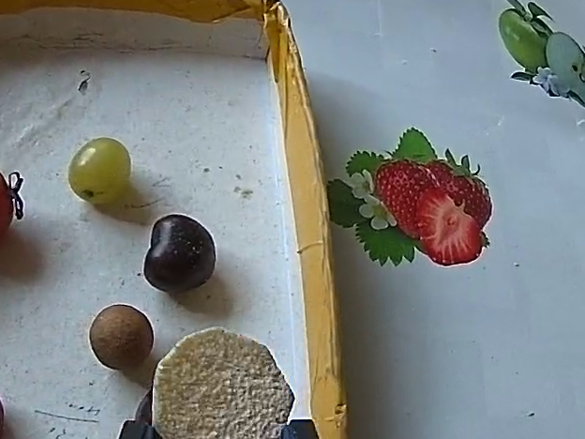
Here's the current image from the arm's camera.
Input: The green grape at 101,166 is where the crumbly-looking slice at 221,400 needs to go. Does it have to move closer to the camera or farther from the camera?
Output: farther
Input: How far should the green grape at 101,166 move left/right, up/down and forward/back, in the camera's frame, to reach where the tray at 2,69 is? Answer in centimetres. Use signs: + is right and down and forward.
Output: (-5.8, -5.8, 3.7)
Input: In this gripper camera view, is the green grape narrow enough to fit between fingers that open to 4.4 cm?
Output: Yes.
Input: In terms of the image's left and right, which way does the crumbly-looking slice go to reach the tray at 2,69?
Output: left
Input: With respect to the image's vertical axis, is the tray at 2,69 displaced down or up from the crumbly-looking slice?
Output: up
